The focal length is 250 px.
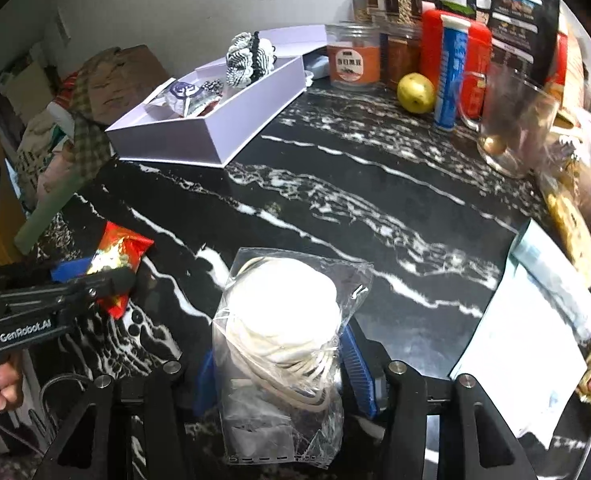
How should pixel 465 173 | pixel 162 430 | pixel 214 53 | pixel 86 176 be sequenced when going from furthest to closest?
pixel 214 53, pixel 86 176, pixel 465 173, pixel 162 430

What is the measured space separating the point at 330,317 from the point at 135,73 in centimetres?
101.1

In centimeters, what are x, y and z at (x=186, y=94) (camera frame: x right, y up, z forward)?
(-15.0, 20.8, 28.2)

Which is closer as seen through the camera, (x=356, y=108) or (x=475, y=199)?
(x=475, y=199)

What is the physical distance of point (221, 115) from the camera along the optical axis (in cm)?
20.7

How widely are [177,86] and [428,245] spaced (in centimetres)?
36.8

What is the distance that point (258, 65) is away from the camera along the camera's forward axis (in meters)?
0.259

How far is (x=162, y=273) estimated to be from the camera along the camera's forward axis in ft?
0.546

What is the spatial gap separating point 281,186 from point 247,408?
0.550 ft

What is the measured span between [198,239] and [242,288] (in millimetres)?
82

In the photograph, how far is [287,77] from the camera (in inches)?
11.28

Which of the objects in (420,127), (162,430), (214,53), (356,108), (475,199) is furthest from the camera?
(214,53)

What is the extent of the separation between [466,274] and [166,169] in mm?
306

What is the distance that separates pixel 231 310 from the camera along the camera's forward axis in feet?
0.367

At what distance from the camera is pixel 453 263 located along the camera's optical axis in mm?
144

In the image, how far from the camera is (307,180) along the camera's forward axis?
0.206 m

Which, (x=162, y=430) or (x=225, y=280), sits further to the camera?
(x=225, y=280)

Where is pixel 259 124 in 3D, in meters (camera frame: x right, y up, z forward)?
(-0.041, 0.136, 0.267)

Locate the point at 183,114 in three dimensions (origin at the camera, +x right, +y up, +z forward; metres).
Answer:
(-0.158, 0.182, 0.297)

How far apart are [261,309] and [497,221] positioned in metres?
0.200

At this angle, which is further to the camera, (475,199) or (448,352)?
(475,199)

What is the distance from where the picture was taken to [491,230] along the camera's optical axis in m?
0.154

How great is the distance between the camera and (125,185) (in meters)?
0.254
